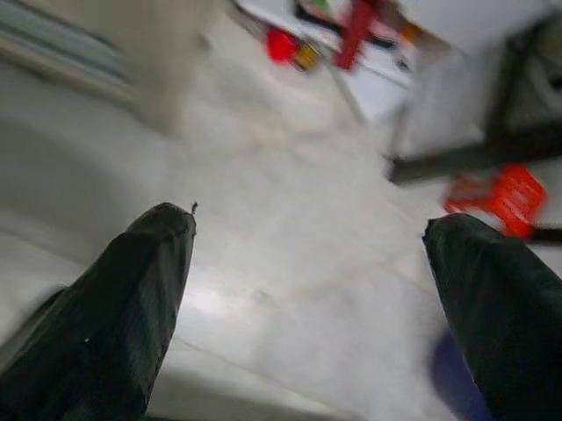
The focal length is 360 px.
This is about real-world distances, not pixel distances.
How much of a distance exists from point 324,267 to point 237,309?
0.611 feet

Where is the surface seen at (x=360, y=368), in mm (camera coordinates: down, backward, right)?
(330, -730, 160)

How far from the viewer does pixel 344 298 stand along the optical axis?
71.2cm

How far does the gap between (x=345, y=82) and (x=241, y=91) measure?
0.20 meters

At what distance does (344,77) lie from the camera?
0.67 meters

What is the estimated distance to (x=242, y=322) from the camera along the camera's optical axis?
0.62 metres

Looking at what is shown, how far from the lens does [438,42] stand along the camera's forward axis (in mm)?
625

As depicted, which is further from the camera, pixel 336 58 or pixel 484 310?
pixel 336 58

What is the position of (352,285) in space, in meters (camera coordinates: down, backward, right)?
(0.157, -0.719, 0.142)

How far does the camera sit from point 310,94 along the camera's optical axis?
664 mm

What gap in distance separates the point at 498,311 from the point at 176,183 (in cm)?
57.3

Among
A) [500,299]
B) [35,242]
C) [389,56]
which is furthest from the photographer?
[389,56]

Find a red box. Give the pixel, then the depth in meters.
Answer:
(509, 197), 0.675 meters

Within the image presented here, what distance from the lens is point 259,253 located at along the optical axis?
2.130ft

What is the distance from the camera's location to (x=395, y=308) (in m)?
0.76

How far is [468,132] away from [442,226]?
0.55 metres

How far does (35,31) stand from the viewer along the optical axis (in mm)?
437

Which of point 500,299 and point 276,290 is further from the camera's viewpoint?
point 276,290
